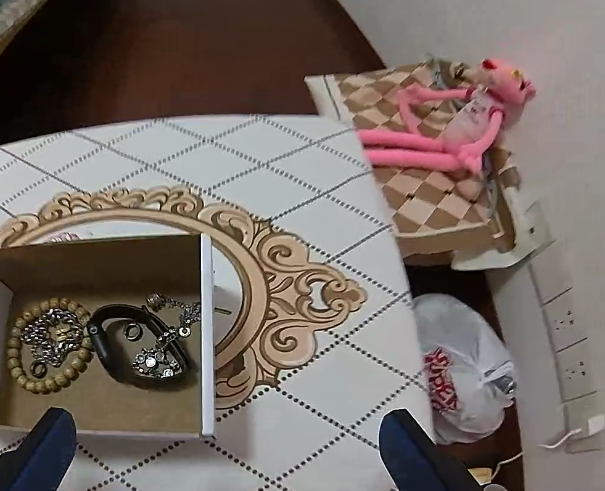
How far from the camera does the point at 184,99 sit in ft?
3.529

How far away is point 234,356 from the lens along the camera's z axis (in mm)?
257

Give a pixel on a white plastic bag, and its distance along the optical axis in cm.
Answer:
(464,368), 56.5 cm

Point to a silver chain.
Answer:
[54, 340]

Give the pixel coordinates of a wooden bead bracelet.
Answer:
(17, 349)

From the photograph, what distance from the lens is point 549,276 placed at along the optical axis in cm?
59.0

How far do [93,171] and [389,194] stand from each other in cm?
50.2

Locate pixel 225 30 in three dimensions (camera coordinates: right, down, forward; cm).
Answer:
(-26.2, -88.8, 135.4)

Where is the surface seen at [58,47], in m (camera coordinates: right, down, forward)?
(-0.960, -0.904, 1.218)

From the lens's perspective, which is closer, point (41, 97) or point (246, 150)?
point (246, 150)

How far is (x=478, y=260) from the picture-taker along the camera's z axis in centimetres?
66.4

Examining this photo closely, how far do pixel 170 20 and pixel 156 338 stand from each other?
63.60 inches

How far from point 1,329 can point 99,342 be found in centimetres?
10.3

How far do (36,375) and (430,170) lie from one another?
0.718 metres

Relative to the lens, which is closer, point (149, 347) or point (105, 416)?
point (105, 416)

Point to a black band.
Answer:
(113, 346)

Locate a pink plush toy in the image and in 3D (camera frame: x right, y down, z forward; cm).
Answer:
(446, 127), at (30.1, -24.6, 72.0)

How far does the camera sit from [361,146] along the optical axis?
394 mm

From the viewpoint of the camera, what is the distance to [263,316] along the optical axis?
276mm

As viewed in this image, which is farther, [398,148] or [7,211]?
[398,148]

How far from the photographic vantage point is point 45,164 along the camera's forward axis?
32.5 centimetres

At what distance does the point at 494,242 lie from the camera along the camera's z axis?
2.188 ft
